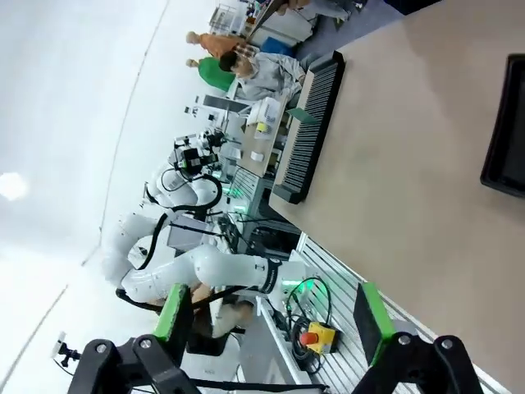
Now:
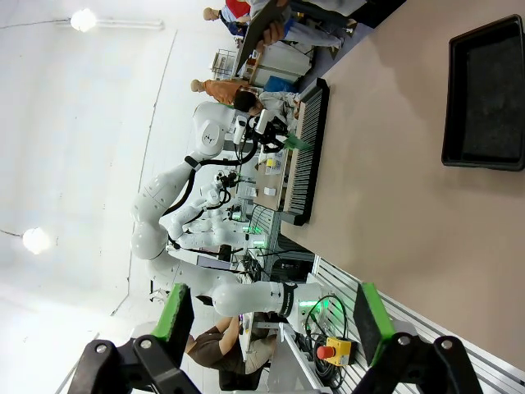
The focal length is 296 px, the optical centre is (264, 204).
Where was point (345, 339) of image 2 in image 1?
[329, 326]
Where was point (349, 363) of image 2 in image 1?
[331, 351]
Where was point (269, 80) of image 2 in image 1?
[266, 41]
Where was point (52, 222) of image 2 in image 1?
[29, 167]
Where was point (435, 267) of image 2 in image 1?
[450, 284]
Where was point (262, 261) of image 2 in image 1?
[241, 227]
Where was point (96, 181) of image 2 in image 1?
[77, 127]
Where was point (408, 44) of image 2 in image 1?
[450, 40]
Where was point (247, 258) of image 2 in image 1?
[224, 220]
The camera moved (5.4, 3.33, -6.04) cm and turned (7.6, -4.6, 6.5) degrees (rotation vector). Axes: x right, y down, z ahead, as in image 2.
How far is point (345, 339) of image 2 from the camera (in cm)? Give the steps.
In image 1: (329, 326)
Lens distortion: too large to triangulate
Estimated depth ≈ 80.1 cm
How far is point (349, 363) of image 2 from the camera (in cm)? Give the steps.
In image 1: (331, 351)
Lens distortion: too large to triangulate
Estimated depth ≈ 73.6 cm
